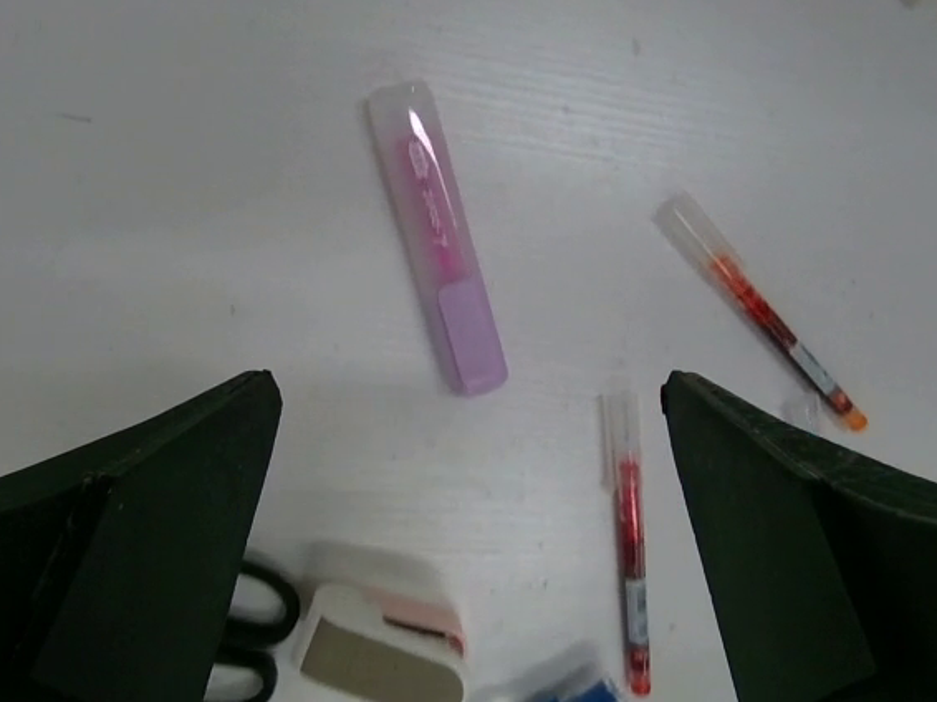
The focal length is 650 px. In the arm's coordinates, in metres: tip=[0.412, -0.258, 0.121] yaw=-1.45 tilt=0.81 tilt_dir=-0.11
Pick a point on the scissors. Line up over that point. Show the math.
Scissors: pixel (247, 639)
Spot straight below the gripper: (420, 329)
Gap right in the image ≈ -0.069 m
Gap up in the image ≈ -0.117 m
Image right, in the arm's axes = (cos(yaw), sin(yaw)) = (cos(-1.45), sin(-1.45)) = (0.121, -0.993)
Image up, in the arm's axes = (-sin(yaw), cos(yaw)) = (0.993, 0.121)
Move = gap right × image right + gap up × image up = -0.069 × (0.121, -0.993) + (-0.117) × (0.993, 0.121) = (-0.125, 0.054) m
New position = tip + move = (0.412, -0.258) + (-0.125, 0.054) = (0.287, -0.204) m
Distance to move = √((-0.125)² + 0.054²) = 0.136 m
Lined up to begin with (within 0.02 m)? 0.136 ≥ 0.02, so no
